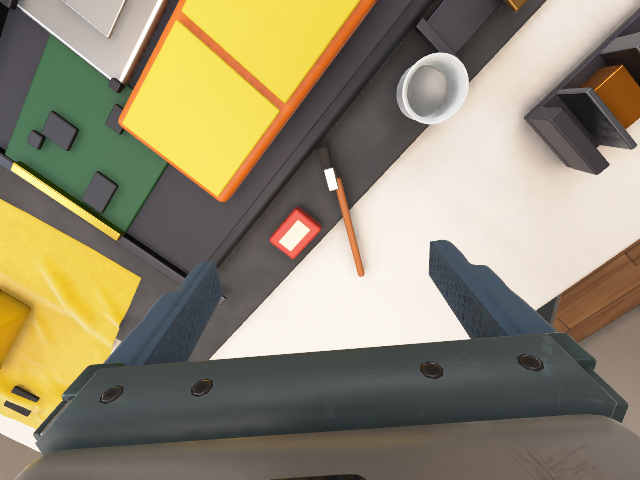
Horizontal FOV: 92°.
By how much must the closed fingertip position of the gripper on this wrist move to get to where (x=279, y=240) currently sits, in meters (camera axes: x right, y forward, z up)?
(-0.058, 0.267, 0.014)

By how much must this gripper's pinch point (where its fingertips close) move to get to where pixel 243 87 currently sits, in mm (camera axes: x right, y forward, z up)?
(-82, 160, 175)

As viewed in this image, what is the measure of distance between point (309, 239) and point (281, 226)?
4.3 cm

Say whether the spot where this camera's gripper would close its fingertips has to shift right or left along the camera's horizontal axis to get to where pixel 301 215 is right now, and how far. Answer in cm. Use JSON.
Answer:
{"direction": "left", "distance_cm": 2.6}

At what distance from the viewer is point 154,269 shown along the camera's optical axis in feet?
1.582

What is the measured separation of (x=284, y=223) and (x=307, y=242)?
42mm

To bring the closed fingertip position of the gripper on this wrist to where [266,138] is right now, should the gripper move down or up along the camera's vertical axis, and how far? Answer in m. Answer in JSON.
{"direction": "up", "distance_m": 0.130}

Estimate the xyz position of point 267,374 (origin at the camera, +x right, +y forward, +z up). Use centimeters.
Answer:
(-1.2, 7.0, -3.1)

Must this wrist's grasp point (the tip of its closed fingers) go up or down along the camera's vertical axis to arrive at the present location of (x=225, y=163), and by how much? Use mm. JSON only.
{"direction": "up", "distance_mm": 103}

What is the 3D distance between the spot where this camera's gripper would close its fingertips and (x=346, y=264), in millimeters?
309

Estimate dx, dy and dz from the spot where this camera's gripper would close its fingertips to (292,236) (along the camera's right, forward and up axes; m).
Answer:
(-0.039, 0.261, 0.020)

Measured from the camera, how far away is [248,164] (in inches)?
14.22

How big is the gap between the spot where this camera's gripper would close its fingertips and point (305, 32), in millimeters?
258

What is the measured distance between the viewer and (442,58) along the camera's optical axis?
0.307 metres

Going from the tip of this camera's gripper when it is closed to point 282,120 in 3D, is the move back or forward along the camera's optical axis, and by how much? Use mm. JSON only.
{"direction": "forward", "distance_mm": 177}

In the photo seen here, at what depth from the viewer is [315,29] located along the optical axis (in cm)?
29.9

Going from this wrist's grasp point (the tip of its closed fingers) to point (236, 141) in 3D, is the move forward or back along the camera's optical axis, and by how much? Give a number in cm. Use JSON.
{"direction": "forward", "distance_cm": 18.3}

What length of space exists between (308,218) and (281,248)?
59 millimetres

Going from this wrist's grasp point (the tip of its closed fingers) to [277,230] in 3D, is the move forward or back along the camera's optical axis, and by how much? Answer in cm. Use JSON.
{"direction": "forward", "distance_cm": 26.3}

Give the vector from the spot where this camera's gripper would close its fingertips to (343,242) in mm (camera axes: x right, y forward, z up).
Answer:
(33, 291, 11)
